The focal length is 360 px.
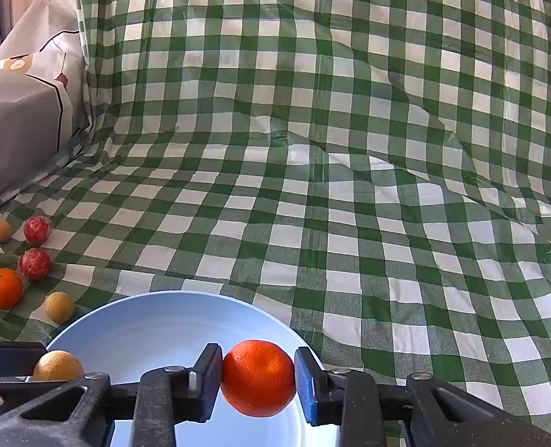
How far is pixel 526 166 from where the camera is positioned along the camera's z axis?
51.9 cm

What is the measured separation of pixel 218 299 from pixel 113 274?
11.3cm

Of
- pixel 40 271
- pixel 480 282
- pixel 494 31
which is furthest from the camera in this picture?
pixel 494 31

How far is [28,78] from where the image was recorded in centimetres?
42.5

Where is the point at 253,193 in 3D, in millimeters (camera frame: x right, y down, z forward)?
(-27, -38, 461)

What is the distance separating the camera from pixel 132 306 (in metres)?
0.254

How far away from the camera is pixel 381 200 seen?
1.528ft

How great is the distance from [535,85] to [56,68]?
824mm

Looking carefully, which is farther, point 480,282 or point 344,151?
point 344,151

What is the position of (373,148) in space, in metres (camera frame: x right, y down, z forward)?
(0.150, -0.118, 0.540)

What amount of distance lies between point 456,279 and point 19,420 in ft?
1.287

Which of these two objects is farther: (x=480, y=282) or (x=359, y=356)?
(x=480, y=282)

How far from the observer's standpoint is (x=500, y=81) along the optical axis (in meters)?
0.502

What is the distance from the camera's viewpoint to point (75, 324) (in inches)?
8.86

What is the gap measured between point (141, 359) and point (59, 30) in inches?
26.69

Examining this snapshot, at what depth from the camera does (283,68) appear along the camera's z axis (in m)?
0.549

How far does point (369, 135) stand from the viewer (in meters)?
0.543
